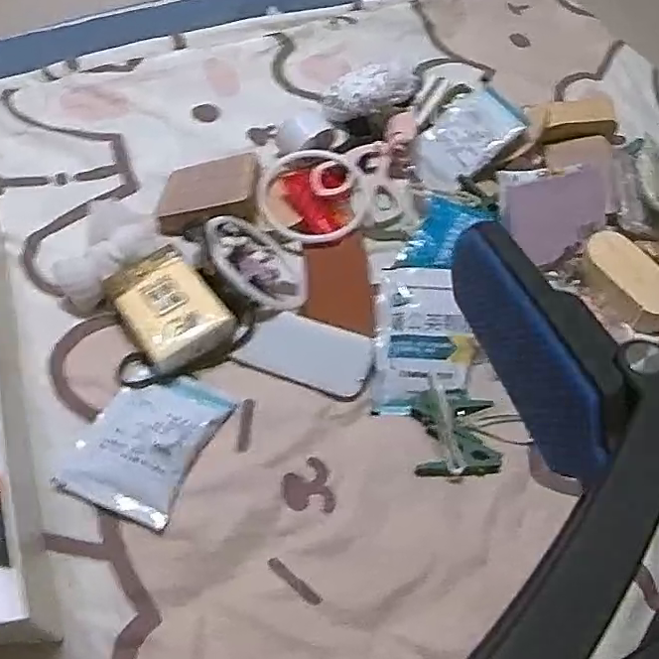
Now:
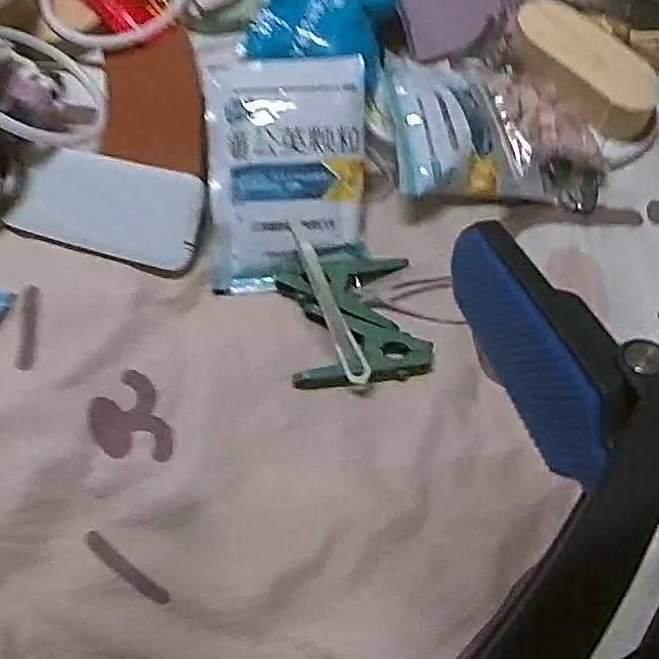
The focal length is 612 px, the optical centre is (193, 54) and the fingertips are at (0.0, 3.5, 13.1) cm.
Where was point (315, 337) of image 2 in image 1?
[431, 445]
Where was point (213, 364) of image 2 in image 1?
[365, 457]
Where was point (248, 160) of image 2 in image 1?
[402, 331]
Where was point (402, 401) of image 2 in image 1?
[480, 487]
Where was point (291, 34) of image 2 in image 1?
[436, 249]
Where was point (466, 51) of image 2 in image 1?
[549, 266]
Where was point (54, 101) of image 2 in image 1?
[275, 278]
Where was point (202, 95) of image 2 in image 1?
[373, 284]
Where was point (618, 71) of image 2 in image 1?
[651, 286]
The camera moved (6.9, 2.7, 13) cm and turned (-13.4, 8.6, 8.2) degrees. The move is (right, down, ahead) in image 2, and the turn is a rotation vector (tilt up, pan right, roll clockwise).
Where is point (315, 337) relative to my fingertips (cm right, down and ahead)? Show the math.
Match in image 1: (431, 445)
Lens distortion: too large to triangulate
Depth by eye ~ 20.3 cm
Right of the camera ~ 4.5 cm
Down from the camera ~ 10.3 cm
Offset = (right, down, depth) - fingertips = (4.5, 10.3, 20.3) - (0.0, 3.5, 13.1) = (4.5, 6.8, 7.2) cm
Between the fingers? no
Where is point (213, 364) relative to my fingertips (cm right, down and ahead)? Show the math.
Match in image 1: (365, 457)
Lens distortion: too large to triangulate
Depth by eye ~ 19.9 cm
Right of the camera ~ 0.7 cm
Down from the camera ~ 11.1 cm
Offset = (right, down, depth) - fingertips = (0.7, 11.1, 19.9) - (0.0, 3.5, 13.1) = (0.7, 7.6, 6.8) cm
Between the fingers? no
